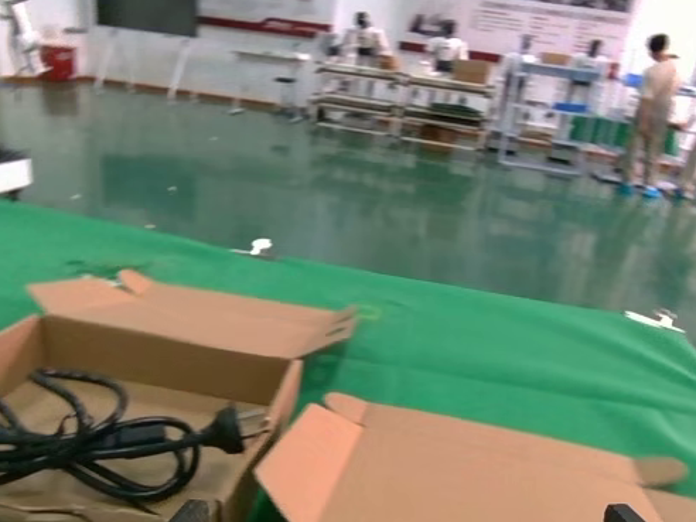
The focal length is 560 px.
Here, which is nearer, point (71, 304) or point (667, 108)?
point (71, 304)

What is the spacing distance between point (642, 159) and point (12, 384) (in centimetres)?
587.8

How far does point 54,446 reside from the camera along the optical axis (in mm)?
362

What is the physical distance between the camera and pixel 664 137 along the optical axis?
16.625 ft

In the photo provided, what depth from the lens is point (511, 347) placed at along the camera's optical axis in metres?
0.671

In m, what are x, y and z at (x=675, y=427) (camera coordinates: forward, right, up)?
(0.530, 0.328, -0.167)

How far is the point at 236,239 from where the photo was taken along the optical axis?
3.252 meters

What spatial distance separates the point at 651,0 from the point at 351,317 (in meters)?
6.609

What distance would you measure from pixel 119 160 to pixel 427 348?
4.346 m

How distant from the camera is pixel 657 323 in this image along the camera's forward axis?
0.780m

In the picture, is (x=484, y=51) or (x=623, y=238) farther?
(x=484, y=51)

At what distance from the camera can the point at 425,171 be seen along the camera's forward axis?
5.402 metres

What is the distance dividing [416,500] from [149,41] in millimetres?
7077

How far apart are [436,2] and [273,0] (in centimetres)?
179.4

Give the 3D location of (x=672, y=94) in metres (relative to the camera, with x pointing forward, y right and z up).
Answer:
(4.876, 2.928, 1.507)

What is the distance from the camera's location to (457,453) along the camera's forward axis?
440 mm

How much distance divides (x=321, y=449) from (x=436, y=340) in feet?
0.991

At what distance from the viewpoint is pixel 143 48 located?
21.419ft

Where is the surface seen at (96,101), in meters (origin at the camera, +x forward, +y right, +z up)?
(6.378, -2.810, 1.791)

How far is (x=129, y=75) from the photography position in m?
6.643

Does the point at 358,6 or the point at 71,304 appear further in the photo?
the point at 358,6

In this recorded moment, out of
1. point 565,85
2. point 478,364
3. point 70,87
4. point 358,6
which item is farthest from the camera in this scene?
point 70,87

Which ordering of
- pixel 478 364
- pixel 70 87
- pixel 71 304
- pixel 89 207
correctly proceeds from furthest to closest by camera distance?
pixel 70 87
pixel 89 207
pixel 478 364
pixel 71 304
